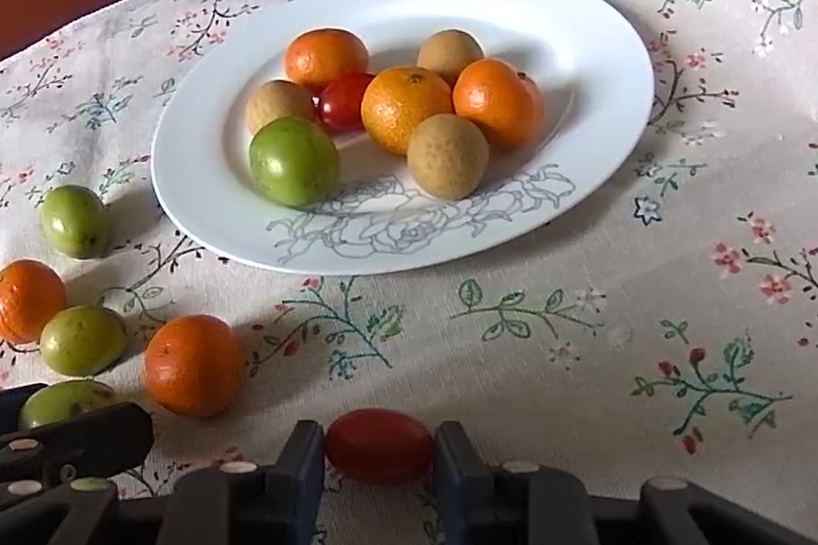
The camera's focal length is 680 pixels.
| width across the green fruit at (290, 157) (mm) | 31 |
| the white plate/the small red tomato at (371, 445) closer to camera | small red tomato |
